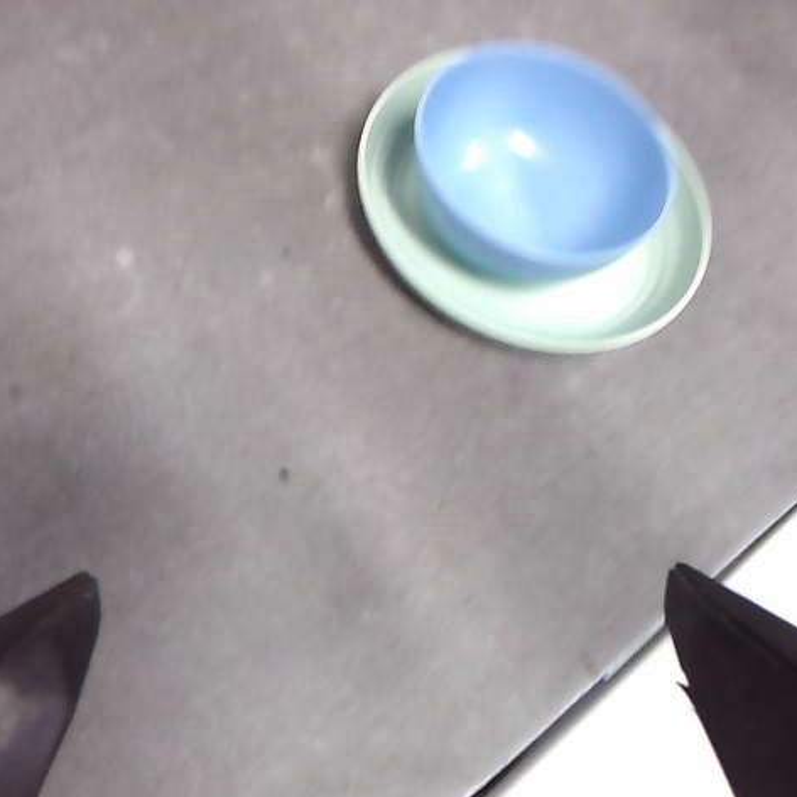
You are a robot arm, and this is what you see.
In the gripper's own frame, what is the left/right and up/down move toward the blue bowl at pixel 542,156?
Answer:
right 0.090 meters / up 0.051 meters
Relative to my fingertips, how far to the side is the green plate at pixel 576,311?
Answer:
right 0.103 meters
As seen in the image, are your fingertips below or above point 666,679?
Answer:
above
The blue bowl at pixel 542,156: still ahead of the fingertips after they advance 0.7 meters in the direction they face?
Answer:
no
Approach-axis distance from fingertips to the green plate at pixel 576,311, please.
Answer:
~0.304 meters
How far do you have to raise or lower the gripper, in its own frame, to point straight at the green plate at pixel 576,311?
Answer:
down 0.027 meters
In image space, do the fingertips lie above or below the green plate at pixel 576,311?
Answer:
below
